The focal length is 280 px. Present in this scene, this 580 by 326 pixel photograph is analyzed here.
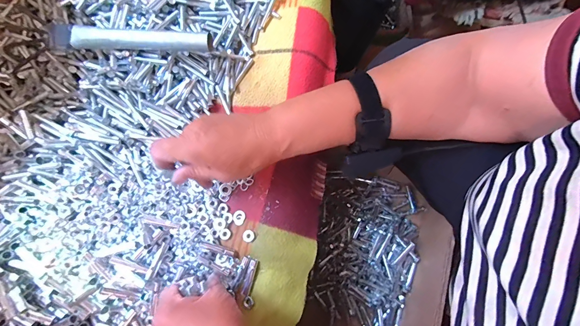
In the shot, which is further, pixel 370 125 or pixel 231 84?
pixel 231 84

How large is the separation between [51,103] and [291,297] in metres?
0.43

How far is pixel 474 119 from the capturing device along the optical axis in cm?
28.7

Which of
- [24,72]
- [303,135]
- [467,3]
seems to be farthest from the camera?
[467,3]

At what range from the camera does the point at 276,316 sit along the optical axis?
34.0cm

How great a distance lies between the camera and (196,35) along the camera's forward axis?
1.188ft

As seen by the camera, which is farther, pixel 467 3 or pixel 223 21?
pixel 467 3

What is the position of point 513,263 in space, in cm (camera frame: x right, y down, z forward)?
(18.2, 8.2, 22.7)

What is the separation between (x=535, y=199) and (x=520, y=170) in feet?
0.09

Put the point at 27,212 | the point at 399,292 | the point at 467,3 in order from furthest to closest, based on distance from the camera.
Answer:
the point at 467,3
the point at 399,292
the point at 27,212

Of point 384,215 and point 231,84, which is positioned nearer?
point 231,84

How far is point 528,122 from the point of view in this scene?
0.830 feet

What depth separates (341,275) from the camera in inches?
20.68

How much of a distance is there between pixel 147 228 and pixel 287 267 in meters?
0.18

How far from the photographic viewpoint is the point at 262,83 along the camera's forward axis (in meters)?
0.42

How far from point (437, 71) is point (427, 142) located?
0.08 meters

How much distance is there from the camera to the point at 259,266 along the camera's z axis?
35.0 centimetres

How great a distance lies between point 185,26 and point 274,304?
0.41 meters

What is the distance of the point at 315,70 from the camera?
427 millimetres

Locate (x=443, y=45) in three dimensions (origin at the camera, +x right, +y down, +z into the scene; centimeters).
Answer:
(16.1, -12.3, 29.3)

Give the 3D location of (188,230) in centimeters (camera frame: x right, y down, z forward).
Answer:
(-13.0, 8.6, 35.7)

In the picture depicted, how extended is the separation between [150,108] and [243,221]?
0.671 feet

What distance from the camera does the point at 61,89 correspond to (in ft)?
1.35
